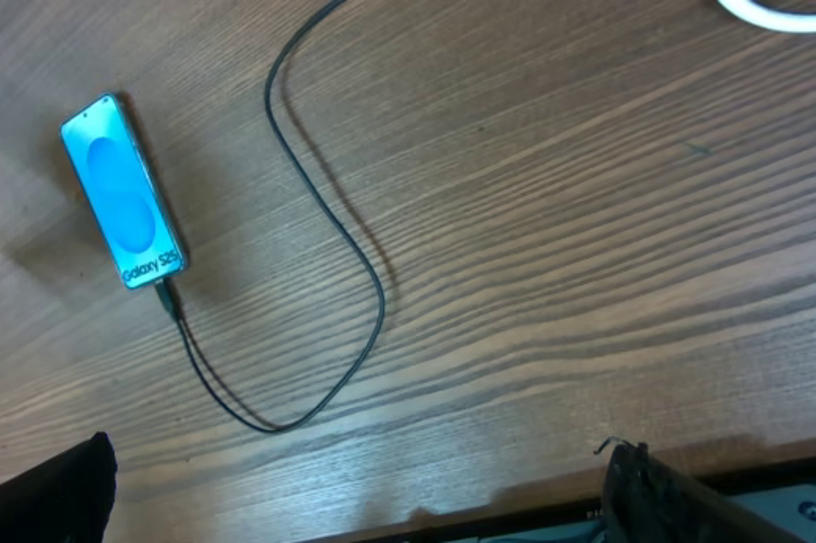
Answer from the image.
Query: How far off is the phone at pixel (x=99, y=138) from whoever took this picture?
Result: 0.398 m.
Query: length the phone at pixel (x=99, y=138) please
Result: 0.143 m.
